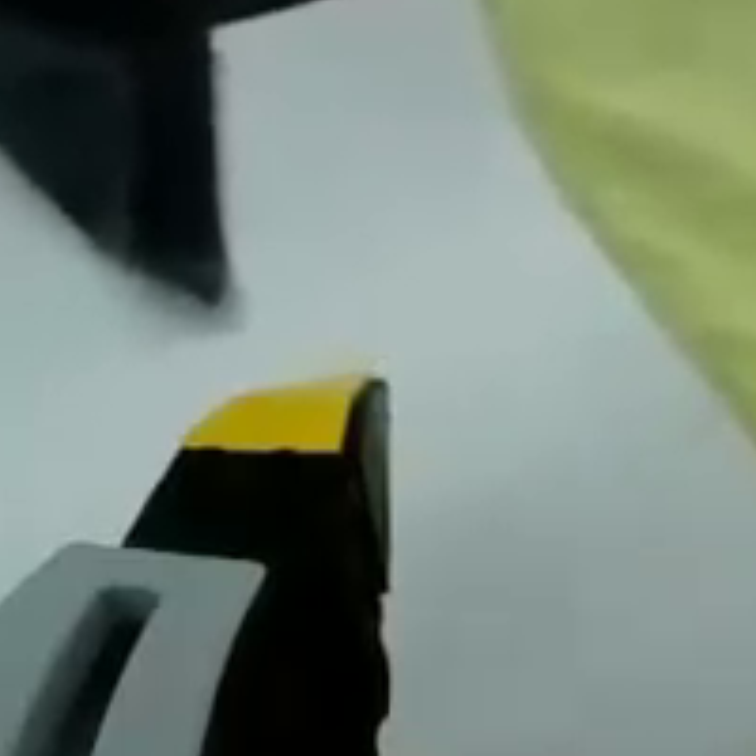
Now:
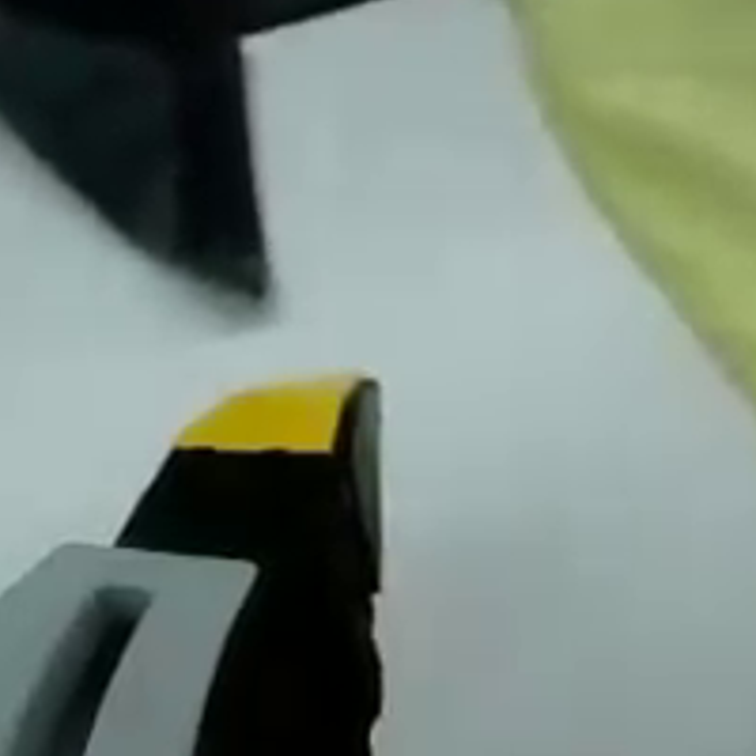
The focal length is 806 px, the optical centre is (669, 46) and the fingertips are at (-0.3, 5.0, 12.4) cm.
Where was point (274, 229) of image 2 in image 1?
[237, 229]
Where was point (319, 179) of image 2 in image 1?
[285, 175]
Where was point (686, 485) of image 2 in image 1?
[665, 486]
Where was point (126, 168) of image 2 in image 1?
[91, 167]
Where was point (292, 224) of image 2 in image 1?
[256, 223]
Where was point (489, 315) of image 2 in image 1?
[459, 313]
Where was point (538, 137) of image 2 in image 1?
[510, 130]
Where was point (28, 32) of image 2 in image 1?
out of view
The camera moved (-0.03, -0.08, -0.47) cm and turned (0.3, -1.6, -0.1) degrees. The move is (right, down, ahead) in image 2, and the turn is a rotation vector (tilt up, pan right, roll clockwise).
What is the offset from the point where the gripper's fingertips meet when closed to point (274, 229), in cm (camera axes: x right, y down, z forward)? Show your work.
Same point in image 1: (237, 229)
Lens distortion: too large to triangulate
Depth by eye ≈ 17.6 cm
Right of the camera ≈ -9.6 cm
Down from the camera ≈ 4.5 cm
From the fingertips = (right, down, depth) − fingertips = (-9.6, 4.5, 17.6) − (-0.3, 5.0, 12.4) = (-9.3, -0.5, 5.2) cm
Between the fingers? no
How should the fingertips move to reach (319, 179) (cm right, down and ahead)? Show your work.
Same point in image 1: (285, 175)
Lens distortion: too large to triangulate
Depth by eye ≈ 18.9 cm
Right of the camera ≈ -8.9 cm
Down from the camera ≈ 3.4 cm
From the fingertips = (right, down, depth) − fingertips = (-8.9, 3.4, 18.9) − (-0.3, 5.0, 12.4) = (-8.6, -1.6, 6.5) cm
Between the fingers? no
